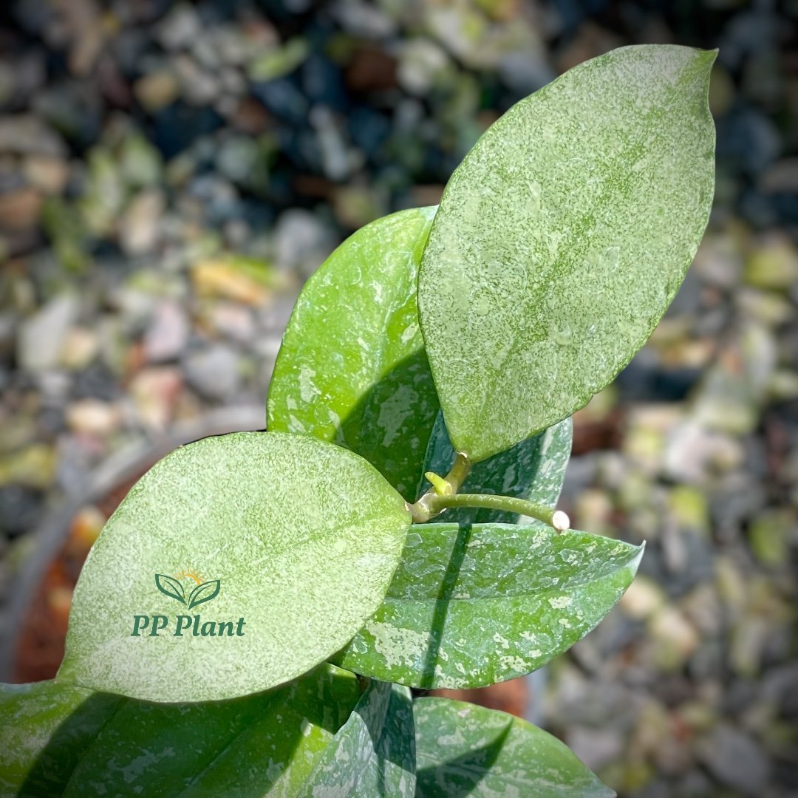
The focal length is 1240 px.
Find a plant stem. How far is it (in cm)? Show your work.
Position in the image: (477, 499)
Edges: (408, 502), (567, 516)
Span in the image = √((567 - 408)² + (516 - 502)²) = 160 px
Actual span ≈ 3.2 cm
Distance = focal length × actual span / span in the image = 1240 × 3.2 / 160 = 24.8 cm
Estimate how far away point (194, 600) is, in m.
0.231
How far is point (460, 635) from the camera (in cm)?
26.0
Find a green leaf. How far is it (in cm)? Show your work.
Position in the image: (565, 242)
Edges: (453, 440), (674, 48)
Span in the image = √((674 - 453)² + (440 - 48)²) = 450 px
Actual span ≈ 8.8 cm
Distance = focal length × actual span / span in the image = 1240 × 8.8 / 450 = 24.2 cm
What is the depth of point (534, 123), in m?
0.240
